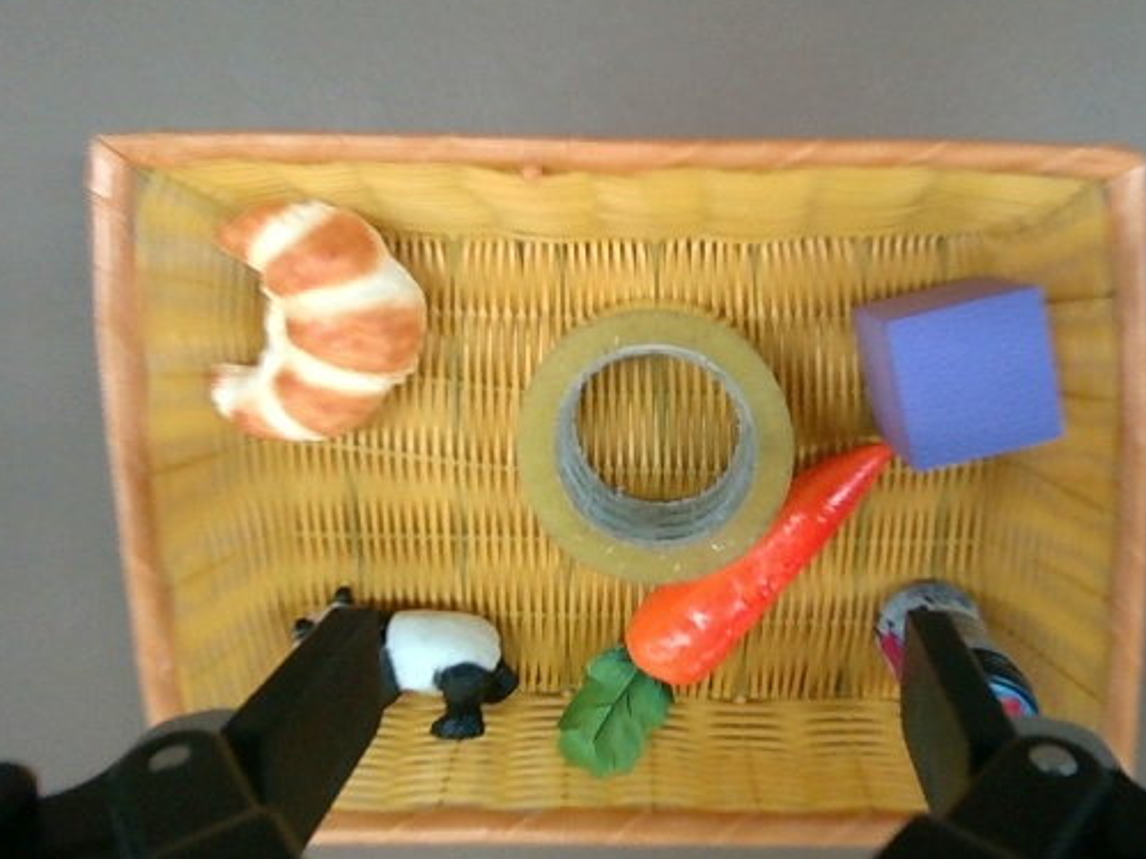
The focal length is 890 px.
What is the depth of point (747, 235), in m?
0.385
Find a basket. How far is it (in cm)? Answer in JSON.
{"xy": [529, 235], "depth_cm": 38.5}
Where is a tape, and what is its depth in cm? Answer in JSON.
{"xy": [630, 536], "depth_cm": 36.3}
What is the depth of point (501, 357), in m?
0.396
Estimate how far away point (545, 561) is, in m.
0.408
